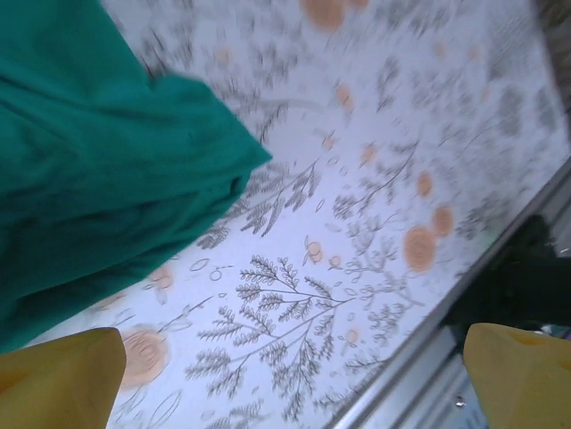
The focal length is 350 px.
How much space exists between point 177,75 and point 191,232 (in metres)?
0.085

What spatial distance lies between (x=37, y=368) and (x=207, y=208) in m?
0.129

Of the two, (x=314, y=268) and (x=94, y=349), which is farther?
(x=314, y=268)

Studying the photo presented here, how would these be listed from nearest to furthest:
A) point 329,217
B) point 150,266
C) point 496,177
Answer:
point 150,266
point 329,217
point 496,177

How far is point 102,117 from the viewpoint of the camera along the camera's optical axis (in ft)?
0.534

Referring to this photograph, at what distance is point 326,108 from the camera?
247 millimetres

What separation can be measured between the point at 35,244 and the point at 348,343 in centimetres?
19.4

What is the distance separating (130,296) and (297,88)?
16.4 cm

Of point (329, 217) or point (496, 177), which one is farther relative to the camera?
point (496, 177)

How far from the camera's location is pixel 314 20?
247 millimetres

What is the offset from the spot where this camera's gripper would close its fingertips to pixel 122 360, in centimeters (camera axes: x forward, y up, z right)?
(0.1, -0.5, -4.7)

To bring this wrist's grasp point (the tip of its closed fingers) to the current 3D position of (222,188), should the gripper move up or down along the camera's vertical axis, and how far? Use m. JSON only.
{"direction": "up", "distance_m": 0.050}

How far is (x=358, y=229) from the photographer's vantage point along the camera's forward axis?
25.4cm

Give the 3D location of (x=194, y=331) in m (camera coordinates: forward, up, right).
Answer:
(0.187, -0.063, -0.051)

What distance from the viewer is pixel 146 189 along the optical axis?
0.174m

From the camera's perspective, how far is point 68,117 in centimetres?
15.5

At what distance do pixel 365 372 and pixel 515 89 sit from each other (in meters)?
0.358

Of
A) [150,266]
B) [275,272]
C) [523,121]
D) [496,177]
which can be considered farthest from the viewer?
[523,121]

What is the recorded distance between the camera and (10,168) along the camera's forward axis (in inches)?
5.71

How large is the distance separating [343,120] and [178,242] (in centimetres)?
14.7

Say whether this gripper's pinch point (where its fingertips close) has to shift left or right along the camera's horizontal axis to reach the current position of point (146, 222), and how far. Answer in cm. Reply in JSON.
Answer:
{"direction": "left", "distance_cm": 7.3}

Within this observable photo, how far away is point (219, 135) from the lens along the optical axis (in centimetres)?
19.6

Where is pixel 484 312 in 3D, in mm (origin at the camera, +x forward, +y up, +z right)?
(316, -89, 180)

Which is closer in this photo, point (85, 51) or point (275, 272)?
point (85, 51)

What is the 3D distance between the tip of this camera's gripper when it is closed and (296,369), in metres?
0.140

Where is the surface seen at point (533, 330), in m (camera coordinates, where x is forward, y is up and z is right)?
(0.336, -0.112, 0.239)

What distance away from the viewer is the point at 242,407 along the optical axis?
7.82 inches
